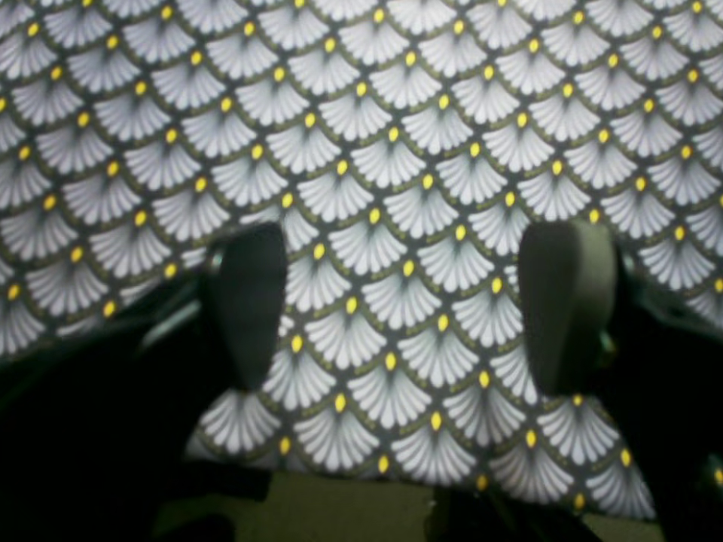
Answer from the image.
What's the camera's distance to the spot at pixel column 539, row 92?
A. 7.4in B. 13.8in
A. 7.4in
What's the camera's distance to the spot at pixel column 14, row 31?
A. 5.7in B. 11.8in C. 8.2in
C. 8.2in
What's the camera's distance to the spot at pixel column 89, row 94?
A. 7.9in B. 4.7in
A. 7.9in
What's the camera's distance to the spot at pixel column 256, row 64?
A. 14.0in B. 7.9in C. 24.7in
B. 7.9in
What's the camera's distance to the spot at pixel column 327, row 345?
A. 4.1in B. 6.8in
B. 6.8in
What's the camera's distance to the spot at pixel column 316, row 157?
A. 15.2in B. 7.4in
B. 7.4in
